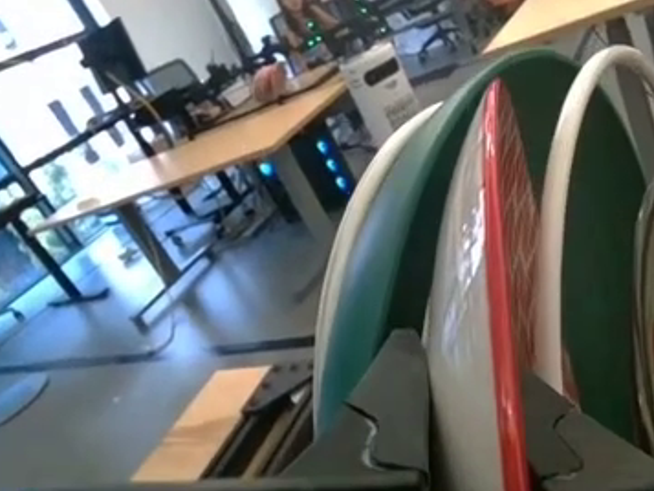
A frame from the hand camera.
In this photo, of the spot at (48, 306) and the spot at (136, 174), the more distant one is the spot at (48, 306).
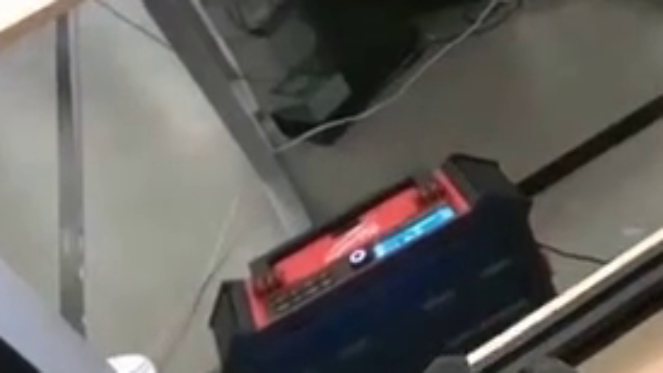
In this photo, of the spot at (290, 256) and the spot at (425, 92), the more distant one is the spot at (425, 92).
